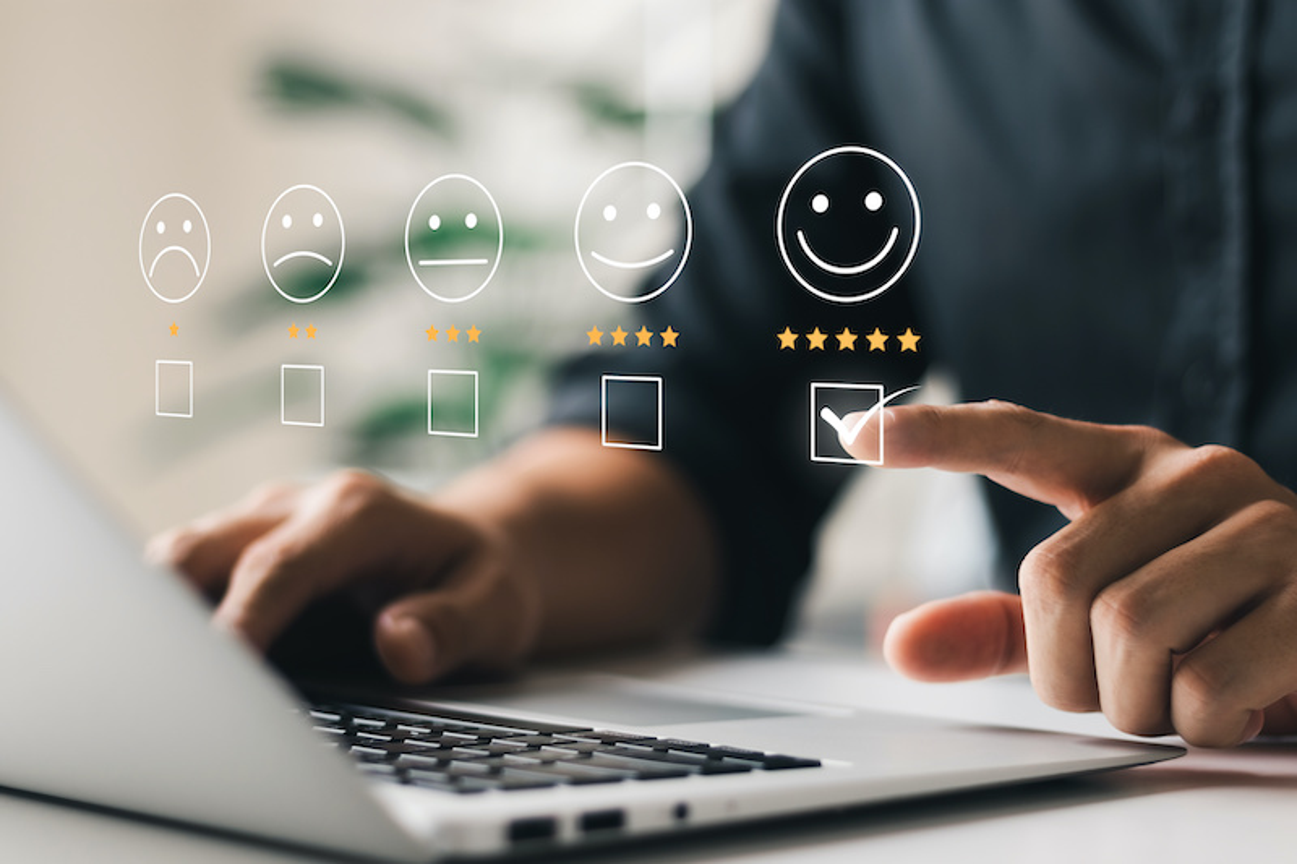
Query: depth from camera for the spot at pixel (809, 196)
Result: 65.3 cm
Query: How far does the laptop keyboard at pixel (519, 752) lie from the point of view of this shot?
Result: 49.9 cm
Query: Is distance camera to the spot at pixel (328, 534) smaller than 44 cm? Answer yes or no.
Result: No
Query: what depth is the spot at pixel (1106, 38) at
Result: 64.4 cm
